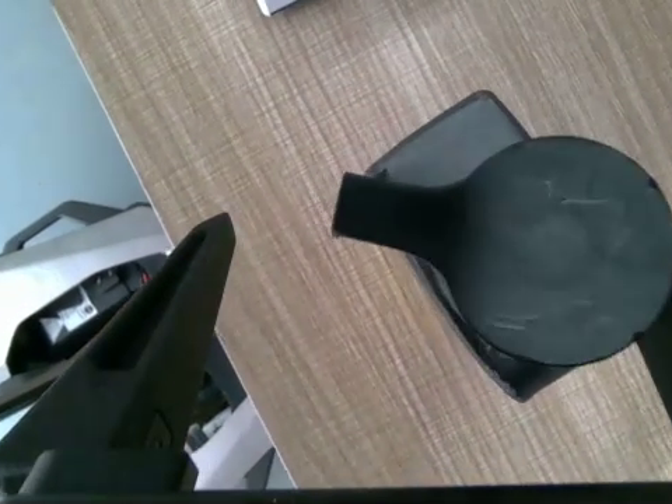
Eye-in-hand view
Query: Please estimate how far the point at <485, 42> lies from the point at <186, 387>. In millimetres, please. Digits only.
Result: 164
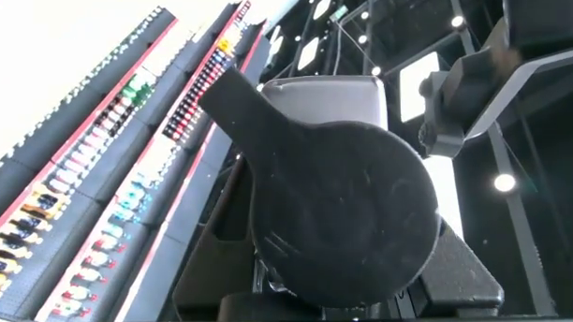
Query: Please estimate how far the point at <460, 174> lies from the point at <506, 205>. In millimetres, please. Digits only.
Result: 536
